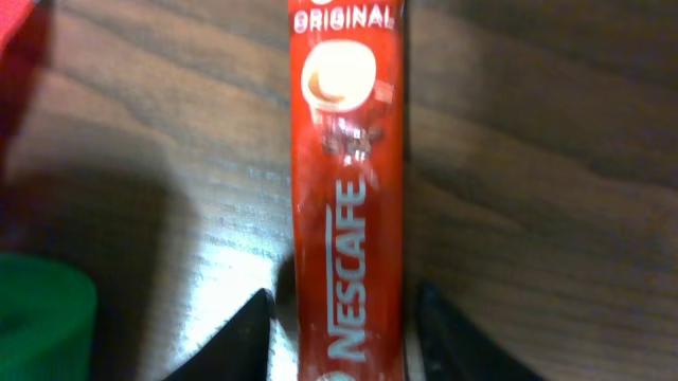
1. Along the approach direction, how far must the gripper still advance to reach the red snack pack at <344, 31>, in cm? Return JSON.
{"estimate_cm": 1.9}
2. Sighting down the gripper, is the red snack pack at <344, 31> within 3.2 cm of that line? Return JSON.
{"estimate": false}
